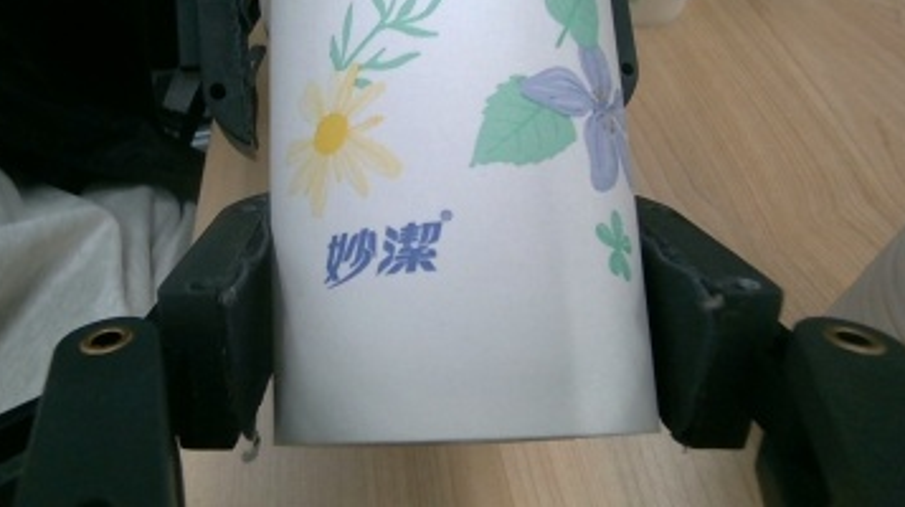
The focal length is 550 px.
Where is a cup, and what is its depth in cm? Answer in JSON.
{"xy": [457, 188], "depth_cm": 7.3}
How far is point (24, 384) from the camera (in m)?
0.20
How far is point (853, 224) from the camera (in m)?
0.24
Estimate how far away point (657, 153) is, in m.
0.28
